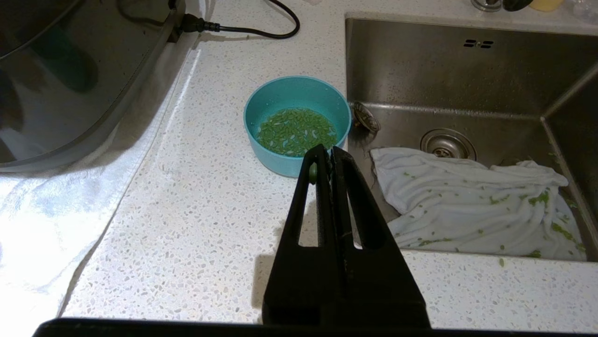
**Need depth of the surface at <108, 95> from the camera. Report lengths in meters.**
0.255m.

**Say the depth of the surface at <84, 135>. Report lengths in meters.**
0.238m.

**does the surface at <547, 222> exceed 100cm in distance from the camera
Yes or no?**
No.

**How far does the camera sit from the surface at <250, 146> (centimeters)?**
33.9cm.

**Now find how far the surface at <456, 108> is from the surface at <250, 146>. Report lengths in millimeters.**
488mm.

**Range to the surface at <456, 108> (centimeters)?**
62.7cm.

